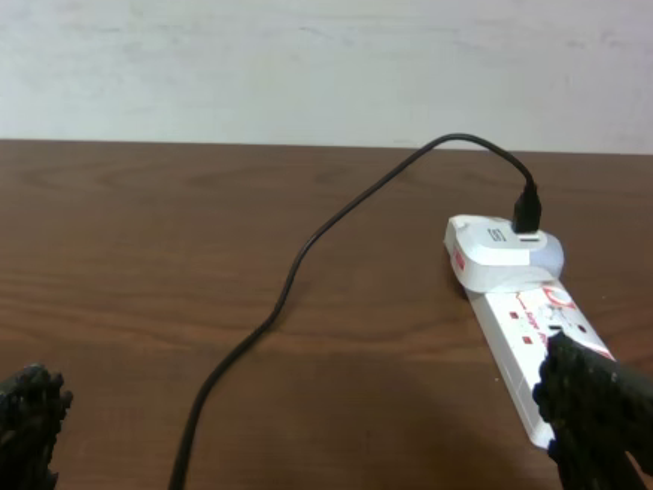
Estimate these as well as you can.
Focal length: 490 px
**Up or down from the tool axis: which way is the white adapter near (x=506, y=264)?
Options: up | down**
down

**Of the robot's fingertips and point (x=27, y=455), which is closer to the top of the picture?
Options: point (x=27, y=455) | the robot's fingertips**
the robot's fingertips

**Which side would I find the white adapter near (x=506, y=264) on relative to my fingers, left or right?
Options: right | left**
right

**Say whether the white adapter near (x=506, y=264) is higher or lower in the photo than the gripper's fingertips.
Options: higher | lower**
higher

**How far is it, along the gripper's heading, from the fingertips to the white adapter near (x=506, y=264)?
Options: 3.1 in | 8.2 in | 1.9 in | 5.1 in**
8.2 in

